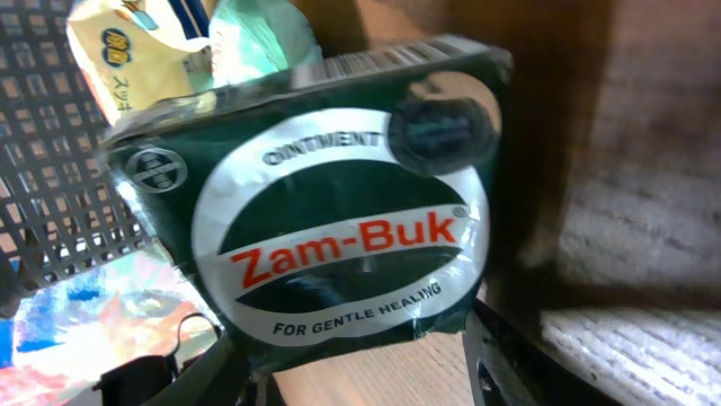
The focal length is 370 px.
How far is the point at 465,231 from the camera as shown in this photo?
71 millimetres

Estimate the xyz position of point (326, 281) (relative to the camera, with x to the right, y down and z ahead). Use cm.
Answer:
(-0.6, 1.6, 7.3)

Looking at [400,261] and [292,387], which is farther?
[292,387]

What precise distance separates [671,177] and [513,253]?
1.37 inches

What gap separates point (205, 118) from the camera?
0.06 m

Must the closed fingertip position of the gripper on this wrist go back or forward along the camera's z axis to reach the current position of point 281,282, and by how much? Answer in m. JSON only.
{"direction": "back", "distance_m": 0.024}

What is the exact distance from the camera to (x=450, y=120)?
6.0 cm

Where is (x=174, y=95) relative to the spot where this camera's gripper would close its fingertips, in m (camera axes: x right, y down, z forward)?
(-0.093, -0.089, 0.090)

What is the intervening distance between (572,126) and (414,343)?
3.73 inches

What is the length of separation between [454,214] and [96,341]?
119.7cm

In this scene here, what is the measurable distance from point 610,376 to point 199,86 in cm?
20.3

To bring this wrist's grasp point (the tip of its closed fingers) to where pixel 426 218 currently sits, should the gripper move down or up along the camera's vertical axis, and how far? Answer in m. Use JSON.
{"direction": "up", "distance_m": 0.032}

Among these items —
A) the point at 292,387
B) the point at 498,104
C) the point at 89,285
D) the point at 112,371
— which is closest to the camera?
the point at 498,104

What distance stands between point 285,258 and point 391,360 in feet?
0.34

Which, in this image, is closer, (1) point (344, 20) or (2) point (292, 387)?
(1) point (344, 20)

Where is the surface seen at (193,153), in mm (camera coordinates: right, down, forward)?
(-26, -7, 57)

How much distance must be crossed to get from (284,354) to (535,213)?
6.1cm

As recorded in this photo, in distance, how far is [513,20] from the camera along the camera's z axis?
68 millimetres

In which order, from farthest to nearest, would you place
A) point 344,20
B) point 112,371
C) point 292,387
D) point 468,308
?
point 112,371, point 292,387, point 344,20, point 468,308

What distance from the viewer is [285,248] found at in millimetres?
68

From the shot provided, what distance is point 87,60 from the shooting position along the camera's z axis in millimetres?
158

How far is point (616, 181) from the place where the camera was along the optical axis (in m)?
0.06

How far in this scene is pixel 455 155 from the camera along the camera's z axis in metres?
0.06

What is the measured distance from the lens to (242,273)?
0.225 ft

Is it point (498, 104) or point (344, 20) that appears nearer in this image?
point (498, 104)

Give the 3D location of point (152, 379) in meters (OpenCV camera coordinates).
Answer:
(-0.253, 0.220, 0.447)

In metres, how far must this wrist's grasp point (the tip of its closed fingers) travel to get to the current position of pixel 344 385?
0.14
